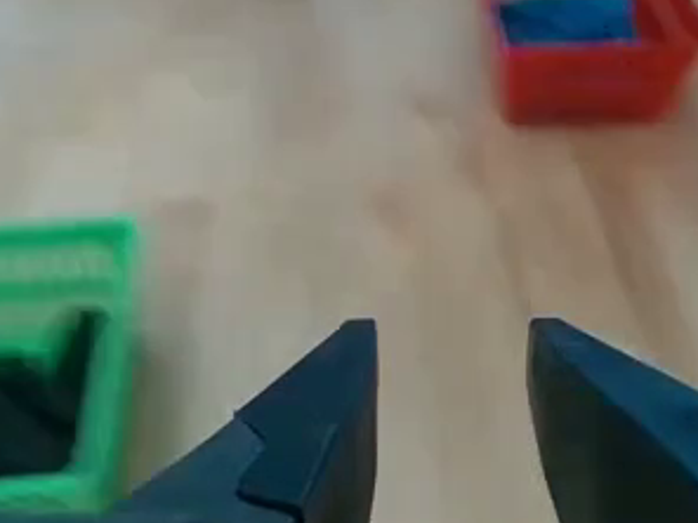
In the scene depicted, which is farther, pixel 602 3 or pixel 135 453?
pixel 602 3

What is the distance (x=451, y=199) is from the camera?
37.6 cm

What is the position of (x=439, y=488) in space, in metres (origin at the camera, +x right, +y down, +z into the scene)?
(0.033, 0.081, 0.275)

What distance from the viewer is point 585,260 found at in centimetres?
34.5

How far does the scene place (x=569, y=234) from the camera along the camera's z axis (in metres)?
0.36

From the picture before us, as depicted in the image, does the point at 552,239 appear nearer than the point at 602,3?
Yes

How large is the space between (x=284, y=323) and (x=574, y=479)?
0.808 feet

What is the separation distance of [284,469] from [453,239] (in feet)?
0.98

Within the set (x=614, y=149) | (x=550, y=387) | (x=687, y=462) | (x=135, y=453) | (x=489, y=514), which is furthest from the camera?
(x=614, y=149)

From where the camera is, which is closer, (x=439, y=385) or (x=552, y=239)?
(x=439, y=385)

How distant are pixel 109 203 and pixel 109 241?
95 mm

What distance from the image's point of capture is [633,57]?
0.37 meters

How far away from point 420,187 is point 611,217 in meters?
0.09

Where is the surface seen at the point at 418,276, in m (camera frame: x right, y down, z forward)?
(0.032, 0.007, 0.344)

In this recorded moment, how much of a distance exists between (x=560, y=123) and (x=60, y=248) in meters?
0.26

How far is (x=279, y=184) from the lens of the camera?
0.39m

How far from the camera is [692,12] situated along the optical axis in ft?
1.25

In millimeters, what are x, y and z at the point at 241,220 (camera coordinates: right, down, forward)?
(-52, -20, 374)

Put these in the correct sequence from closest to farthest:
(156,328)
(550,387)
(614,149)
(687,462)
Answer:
1. (687,462)
2. (550,387)
3. (156,328)
4. (614,149)

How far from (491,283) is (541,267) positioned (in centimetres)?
2.5

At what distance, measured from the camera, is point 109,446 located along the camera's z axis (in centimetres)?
25.3

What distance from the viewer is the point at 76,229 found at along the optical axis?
29.6 centimetres

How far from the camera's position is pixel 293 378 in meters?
0.09
